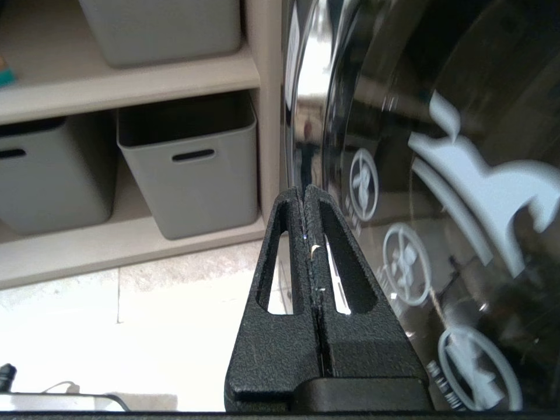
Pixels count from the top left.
Does the spot at pixel column 251, row 233 appear closer to the camera than the spot at pixel column 459, row 137 in this picture? -> no
Check: the spot at pixel column 476, row 245 nearer than 0.29 meters to camera? -> yes
From this vantage point, how far off is the spot at pixel column 203, row 373 (metres)? -> The camera is 0.740 meters from the spot at pixel column 203, row 373.
Range to the spot at pixel column 210, row 106 (metres)? -> Looks like 0.898 meters.
